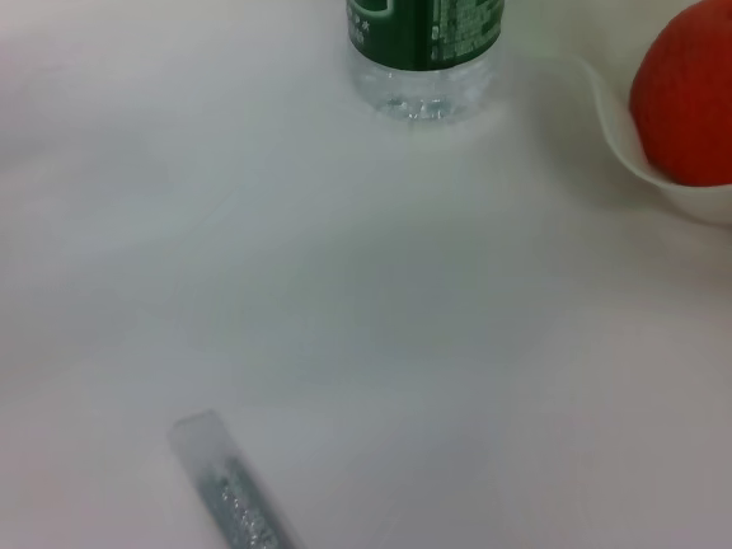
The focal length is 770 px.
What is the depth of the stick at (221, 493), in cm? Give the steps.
True span ≈ 1.5 cm
Edges: (204, 504), (254, 475)
Span in the image = √((254 − 204)² + (504 − 475)²) = 58 px
Distance from the camera = focal length × true span ÷ span in the image = 770 × 1.5 ÷ 58 = 19.9 cm
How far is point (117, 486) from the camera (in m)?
0.215
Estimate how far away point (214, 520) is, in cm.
20.6
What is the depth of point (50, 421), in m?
0.230
